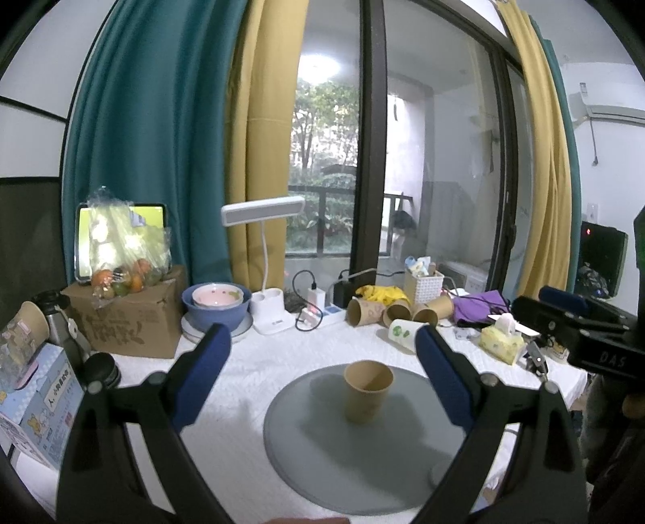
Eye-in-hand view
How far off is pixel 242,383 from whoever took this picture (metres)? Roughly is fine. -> 0.38 metres
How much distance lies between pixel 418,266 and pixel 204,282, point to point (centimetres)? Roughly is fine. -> 60 centimetres
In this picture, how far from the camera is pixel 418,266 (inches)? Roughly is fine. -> 27 inches
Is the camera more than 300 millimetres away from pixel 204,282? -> yep
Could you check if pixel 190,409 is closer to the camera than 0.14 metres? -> yep
